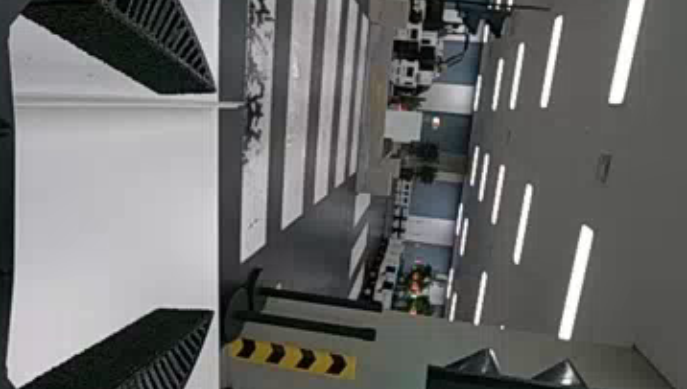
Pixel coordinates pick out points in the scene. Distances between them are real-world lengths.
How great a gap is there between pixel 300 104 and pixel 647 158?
269.1cm

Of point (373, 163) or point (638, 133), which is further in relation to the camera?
point (373, 163)

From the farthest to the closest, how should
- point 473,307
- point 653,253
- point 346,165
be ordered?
point 473,307 > point 346,165 > point 653,253

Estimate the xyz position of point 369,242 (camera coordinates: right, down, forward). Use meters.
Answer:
(0.627, 1.151, 9.950)

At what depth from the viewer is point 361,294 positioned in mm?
9148

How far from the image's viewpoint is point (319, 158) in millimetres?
4217

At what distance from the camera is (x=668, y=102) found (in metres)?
2.81

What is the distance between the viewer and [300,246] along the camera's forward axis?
12.875ft

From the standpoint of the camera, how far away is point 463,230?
13135mm

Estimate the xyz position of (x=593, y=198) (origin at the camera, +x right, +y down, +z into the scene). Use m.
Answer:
(2.387, 0.036, 3.839)

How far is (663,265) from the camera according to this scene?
8.620 ft

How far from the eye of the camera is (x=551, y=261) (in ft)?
15.63

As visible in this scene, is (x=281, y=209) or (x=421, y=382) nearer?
(x=421, y=382)

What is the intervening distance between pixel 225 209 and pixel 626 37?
362.4 centimetres

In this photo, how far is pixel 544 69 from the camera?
6174 millimetres

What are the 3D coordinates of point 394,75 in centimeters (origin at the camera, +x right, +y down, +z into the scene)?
(107.6, -250.6, 875.4)

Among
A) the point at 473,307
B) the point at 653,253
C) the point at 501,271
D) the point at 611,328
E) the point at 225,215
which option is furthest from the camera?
the point at 473,307

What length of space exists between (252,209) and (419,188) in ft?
39.85

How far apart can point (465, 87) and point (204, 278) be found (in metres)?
14.35

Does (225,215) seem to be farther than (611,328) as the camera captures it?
No

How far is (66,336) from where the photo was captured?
0.39 metres

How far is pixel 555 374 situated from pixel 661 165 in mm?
1964

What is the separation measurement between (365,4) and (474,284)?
6730mm
